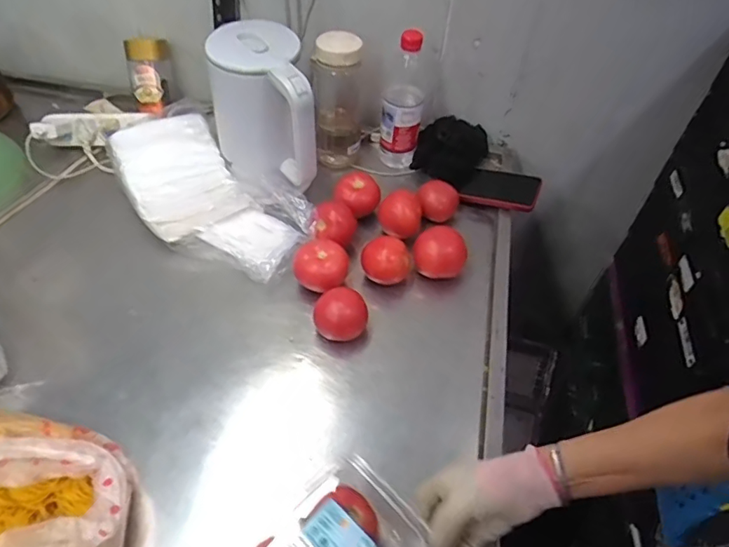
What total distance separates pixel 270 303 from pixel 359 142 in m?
0.354

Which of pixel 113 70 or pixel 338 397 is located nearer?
pixel 338 397

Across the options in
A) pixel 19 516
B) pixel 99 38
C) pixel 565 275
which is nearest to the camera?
pixel 19 516

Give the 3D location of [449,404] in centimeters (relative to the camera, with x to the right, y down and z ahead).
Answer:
(10.3, 15.9, 64.4)

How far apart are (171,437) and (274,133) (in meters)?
0.429

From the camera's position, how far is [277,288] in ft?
2.479

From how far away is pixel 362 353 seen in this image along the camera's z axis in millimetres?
690

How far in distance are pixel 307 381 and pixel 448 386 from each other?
17.5cm

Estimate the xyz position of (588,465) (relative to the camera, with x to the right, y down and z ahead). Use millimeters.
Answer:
(195, 167, 463)

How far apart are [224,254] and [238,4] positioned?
16.96 inches

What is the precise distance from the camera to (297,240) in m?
0.752

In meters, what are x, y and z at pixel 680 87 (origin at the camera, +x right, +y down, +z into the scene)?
(0.466, -0.274, 0.784)

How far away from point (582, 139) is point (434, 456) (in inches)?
26.30

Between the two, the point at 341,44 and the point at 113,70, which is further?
the point at 113,70

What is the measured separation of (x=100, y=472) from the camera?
526 millimetres

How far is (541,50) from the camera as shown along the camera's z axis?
0.773 metres

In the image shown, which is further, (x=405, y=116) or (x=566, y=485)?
(x=405, y=116)

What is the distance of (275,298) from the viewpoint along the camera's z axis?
2.452ft

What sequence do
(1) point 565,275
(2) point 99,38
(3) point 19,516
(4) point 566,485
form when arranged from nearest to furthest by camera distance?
(4) point 566,485, (3) point 19,516, (2) point 99,38, (1) point 565,275

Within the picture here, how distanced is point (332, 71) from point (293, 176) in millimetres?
175

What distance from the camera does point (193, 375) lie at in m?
0.657

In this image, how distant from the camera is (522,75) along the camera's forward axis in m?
0.877

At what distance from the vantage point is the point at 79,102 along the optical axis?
1.061m
